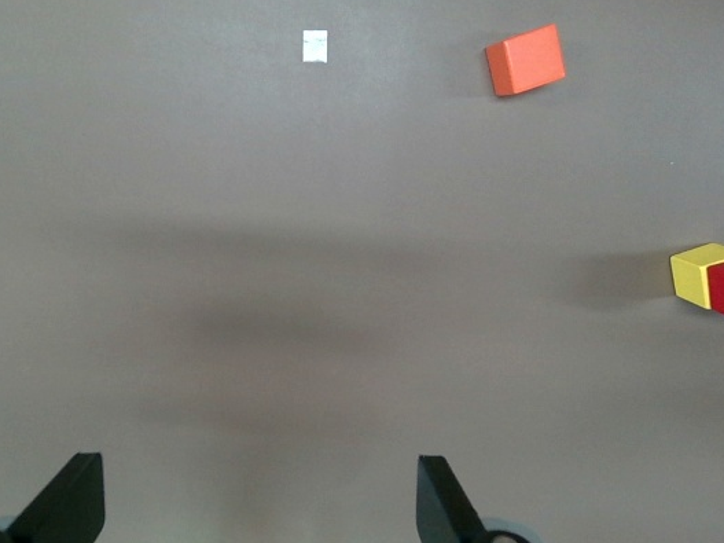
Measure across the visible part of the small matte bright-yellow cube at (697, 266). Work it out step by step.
Real size ≈ 6.1 cm
Edge pixels: (684, 298), (706, 245)
Apparent size = √((706 - 684)² + (298 - 245)²) = 57 px
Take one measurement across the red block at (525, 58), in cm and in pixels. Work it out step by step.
Real size ≈ 4.8 cm
Edge pixels: (518, 36), (535, 87)
Apparent size = √((535 - 518)² + (87 - 36)²) = 54 px
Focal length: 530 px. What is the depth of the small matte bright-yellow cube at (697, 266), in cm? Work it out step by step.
Depth = focal length × real size / apparent size = 530 × 6.1 / 57 = 56.7 cm
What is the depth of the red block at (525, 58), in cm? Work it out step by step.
Depth = focal length × real size / apparent size = 530 × 4.8 / 54 = 47.1 cm
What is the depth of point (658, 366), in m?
0.61
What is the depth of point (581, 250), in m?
0.58
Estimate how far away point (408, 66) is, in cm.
53.3
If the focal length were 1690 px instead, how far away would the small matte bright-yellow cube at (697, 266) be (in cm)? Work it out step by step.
Depth = focal length × real size / apparent size = 1690 × 6.1 / 57 = 180.9 cm
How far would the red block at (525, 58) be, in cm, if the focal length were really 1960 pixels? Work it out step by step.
Depth = focal length × real size / apparent size = 1960 × 4.8 / 54 = 174.2 cm
